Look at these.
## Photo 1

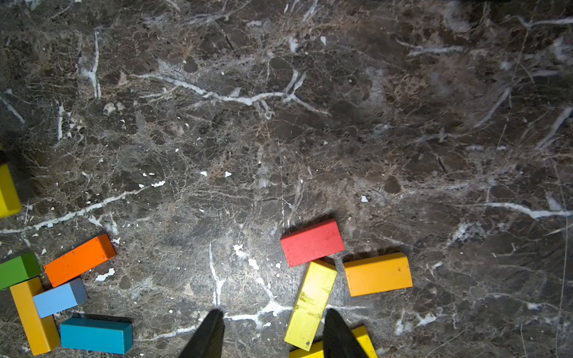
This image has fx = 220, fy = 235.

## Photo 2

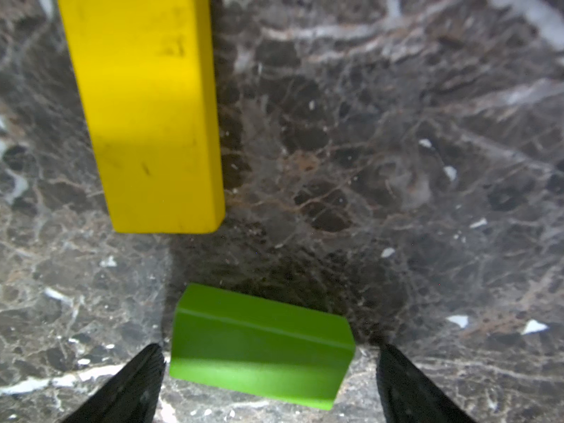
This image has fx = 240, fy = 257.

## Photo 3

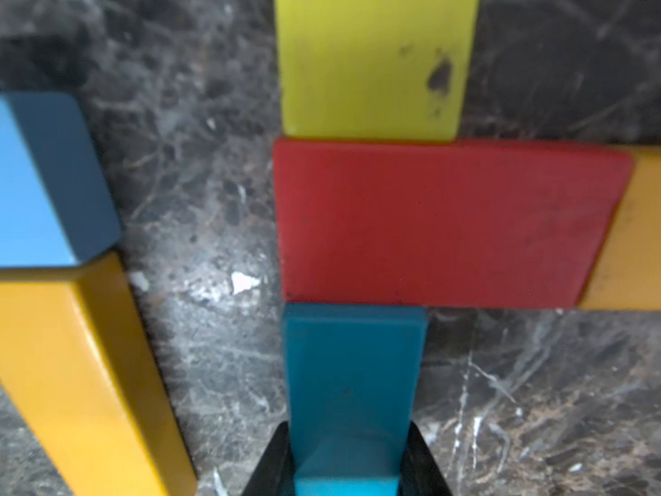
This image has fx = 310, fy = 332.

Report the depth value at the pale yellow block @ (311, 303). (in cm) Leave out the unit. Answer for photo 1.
23.5
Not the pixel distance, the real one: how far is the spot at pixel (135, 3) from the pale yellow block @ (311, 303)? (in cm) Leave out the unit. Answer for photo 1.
36.4
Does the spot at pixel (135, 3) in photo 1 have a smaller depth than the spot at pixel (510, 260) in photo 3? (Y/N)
N
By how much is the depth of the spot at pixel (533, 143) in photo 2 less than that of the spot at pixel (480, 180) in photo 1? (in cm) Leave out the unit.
15.8
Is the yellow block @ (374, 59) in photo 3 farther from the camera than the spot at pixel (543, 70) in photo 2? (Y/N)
N
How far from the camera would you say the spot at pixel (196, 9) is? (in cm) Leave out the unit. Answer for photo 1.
24.4
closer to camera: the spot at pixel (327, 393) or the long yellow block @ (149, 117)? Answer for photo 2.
long yellow block @ (149, 117)
